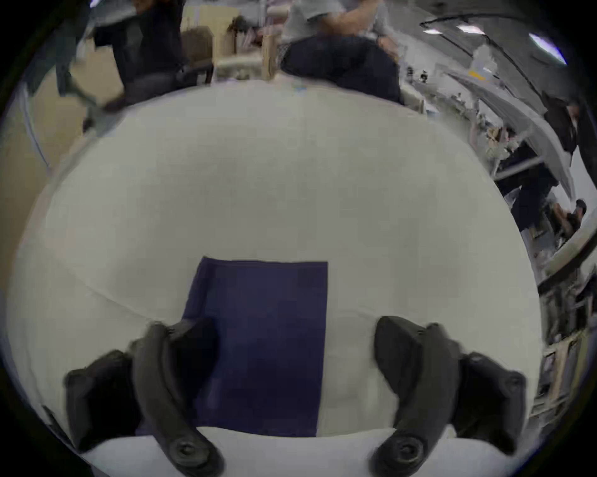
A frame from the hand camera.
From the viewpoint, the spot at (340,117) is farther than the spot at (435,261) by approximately 7.6 centimetres.
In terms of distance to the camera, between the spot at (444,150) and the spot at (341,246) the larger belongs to the spot at (444,150).
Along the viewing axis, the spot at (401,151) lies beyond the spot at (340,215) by 4.9 centimetres.
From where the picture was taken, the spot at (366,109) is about 20.8 centimetres away.
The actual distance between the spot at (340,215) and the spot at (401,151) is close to 13.0 centimetres.
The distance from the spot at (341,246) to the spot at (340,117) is 17.2 centimetres.
